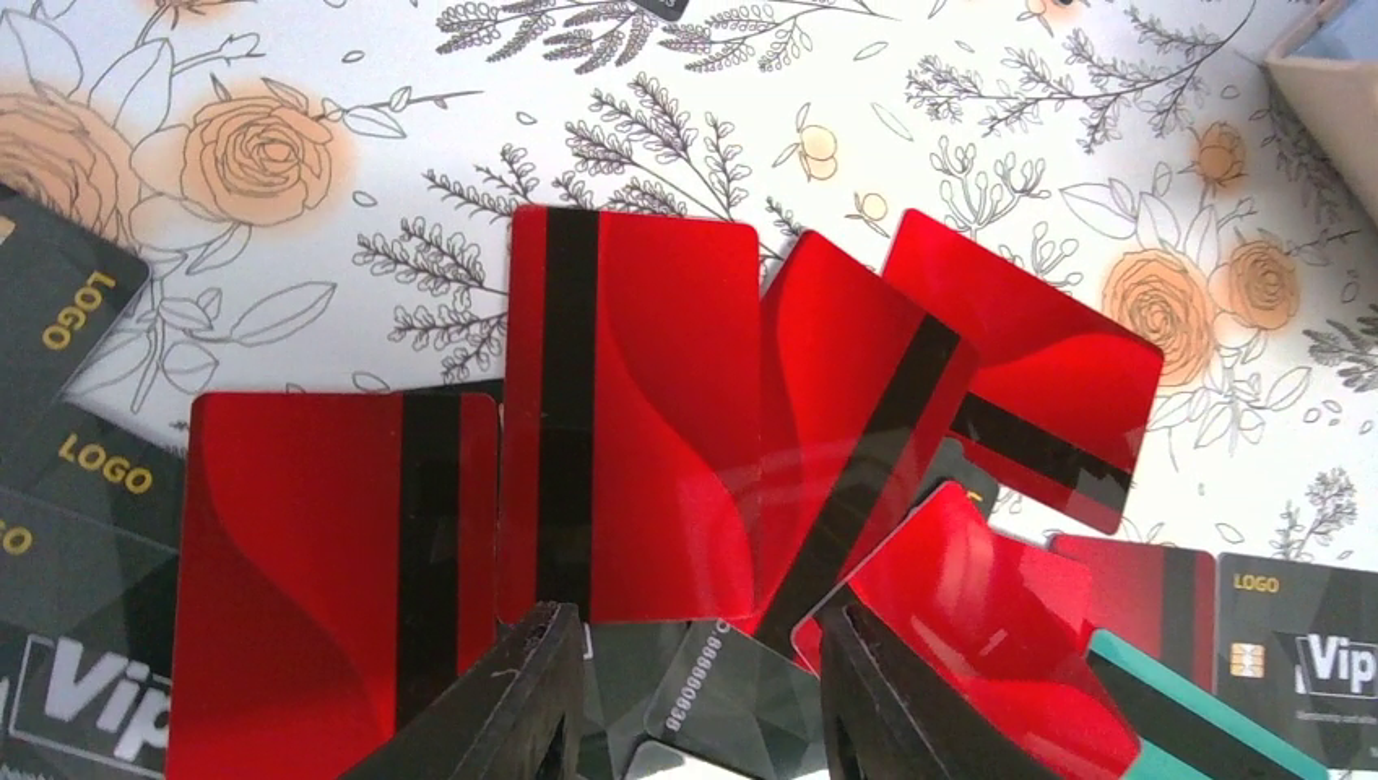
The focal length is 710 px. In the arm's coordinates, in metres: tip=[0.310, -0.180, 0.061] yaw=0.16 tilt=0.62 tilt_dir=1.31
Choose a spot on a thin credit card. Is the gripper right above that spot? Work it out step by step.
Thin credit card: at (73, 277)
Going straight down, the gripper lands at: (636, 586)
Error right in the image ≈ -0.103 m
Error up in the image ≈ 0.058 m
Image right, in the arm's axes = (cos(yaw), sin(yaw)) = (cos(0.16), sin(0.16)) = (0.987, 0.159)
Image up, in the arm's axes = (-sin(yaw), cos(yaw)) = (-0.159, 0.987)
Move = error right × image right + error up × image up = -0.103 × (0.987, 0.159) + 0.058 × (-0.159, 0.987) = (-0.111, 0.041) m
Goal = tip + move = (0.310, -0.180) + (-0.111, 0.041) = (0.199, -0.139) m
Length of the move = √((-0.111)² + 0.041²) = 0.118 m
Lined up (within 0.02 m)? 0.118 ≥ 0.02, so no
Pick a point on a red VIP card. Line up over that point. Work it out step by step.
Red VIP card: at (634, 320)
Going straight down, the gripper lands at: (636, 586)
Error right in the image ≈ 0.000 m
Error up in the image ≈ 0.055 m
Image right, in the arm's axes = (cos(yaw), sin(yaw)) = (cos(0.16), sin(0.16)) = (0.987, 0.159)
Image up, in the arm's axes = (-sin(yaw), cos(yaw)) = (-0.159, 0.987)
Move = error right × image right + error up × image up = 0.000 × (0.987, 0.159) + 0.055 × (-0.159, 0.987) = (-0.009, 0.054) m
Goal = tip + move = (0.310, -0.180) + (-0.009, 0.054) = (0.301, -0.126) m
Length of the move = √((-0.009)² + 0.054²) = 0.055 m
Lined up to begin with (within 0.02 m)? 0.055 ≥ 0.02, so no
